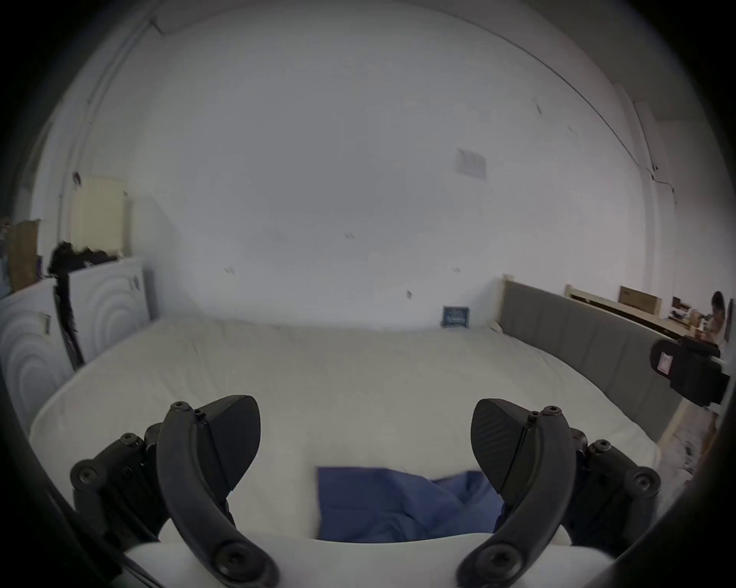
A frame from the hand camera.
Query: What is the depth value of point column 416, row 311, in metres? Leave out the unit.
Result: 1.197
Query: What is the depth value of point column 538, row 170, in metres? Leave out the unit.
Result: 1.104
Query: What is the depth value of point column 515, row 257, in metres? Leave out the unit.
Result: 1.218
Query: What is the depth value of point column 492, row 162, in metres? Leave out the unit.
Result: 1.062
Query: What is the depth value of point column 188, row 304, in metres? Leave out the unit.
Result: 1.016
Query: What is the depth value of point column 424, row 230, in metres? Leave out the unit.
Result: 1.108
